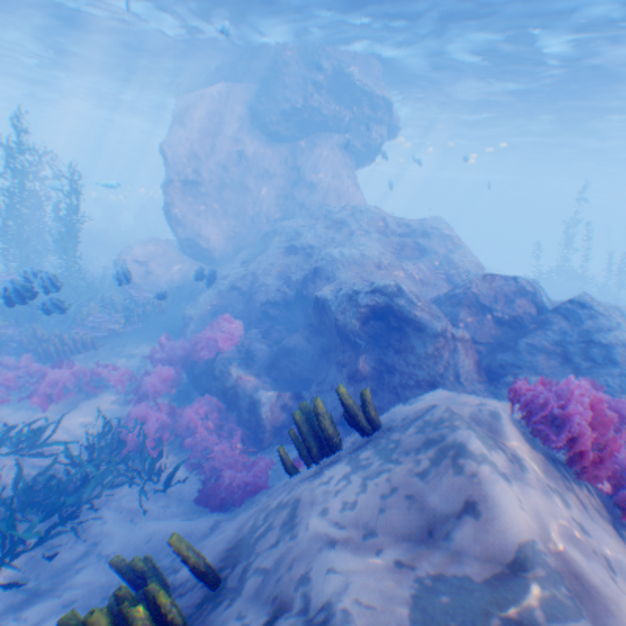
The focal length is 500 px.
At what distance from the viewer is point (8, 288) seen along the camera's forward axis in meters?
10.9

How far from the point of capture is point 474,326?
10.8m

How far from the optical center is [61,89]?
3968 centimetres

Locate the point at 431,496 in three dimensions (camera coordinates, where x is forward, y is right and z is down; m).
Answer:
(4.23, 0.98, 1.49)

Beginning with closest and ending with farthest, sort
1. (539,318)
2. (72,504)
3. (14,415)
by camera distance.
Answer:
(72,504) → (539,318) → (14,415)

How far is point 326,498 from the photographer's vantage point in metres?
4.68

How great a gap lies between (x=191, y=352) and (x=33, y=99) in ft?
149

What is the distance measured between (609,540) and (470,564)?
1953mm

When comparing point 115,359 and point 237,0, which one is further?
point 237,0

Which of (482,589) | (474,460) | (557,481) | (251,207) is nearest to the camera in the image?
(482,589)

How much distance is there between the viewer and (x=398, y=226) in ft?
59.8

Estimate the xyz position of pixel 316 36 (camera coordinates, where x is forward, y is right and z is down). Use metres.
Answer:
(20.85, 0.19, -12.11)

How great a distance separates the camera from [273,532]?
486cm

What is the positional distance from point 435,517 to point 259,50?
23596mm

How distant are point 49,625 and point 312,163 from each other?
63.3 feet

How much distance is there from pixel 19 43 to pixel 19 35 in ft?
5.88

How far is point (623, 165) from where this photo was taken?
154 ft

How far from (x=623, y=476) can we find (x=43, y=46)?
108ft

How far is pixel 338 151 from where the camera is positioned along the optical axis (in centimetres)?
2307

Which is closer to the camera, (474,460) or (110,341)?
(474,460)

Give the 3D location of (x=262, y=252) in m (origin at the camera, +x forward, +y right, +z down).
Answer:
(18.58, -1.85, -2.31)

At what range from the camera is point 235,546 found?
5.33 metres

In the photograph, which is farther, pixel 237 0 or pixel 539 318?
pixel 237 0
